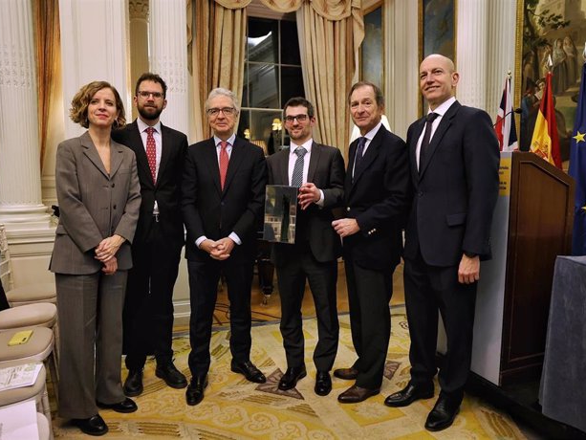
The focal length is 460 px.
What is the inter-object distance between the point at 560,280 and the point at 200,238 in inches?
76.2

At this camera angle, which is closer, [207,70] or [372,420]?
[372,420]

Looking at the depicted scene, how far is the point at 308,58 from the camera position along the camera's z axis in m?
7.36

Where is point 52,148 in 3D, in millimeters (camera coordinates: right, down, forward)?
(-3568, -1055, 6810)

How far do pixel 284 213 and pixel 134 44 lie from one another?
5.68 m

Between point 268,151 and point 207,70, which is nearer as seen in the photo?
point 207,70

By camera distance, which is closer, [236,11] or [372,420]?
[372,420]

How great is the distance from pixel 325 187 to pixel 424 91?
784 mm

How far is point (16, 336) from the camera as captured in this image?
240 cm

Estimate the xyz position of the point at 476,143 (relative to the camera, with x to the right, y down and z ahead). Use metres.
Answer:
(0.91, -0.38, 2.29)

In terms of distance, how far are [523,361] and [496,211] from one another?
885mm

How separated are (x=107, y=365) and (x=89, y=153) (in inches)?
46.9

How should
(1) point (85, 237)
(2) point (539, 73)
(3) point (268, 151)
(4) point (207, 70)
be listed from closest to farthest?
(1) point (85, 237) → (2) point (539, 73) → (4) point (207, 70) → (3) point (268, 151)

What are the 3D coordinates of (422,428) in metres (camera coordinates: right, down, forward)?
(0.70, 1.13, 2.50)

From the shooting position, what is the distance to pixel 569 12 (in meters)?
4.72

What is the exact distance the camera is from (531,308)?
8.76 feet

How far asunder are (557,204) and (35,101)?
4.15 metres

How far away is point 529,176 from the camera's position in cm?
253

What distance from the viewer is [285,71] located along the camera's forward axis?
27.0 feet

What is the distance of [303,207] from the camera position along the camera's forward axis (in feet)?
8.71

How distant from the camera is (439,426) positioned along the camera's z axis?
2.47 m

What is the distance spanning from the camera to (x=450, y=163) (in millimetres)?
2369

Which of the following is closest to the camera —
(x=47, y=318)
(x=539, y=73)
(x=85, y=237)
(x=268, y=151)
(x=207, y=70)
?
(x=85, y=237)
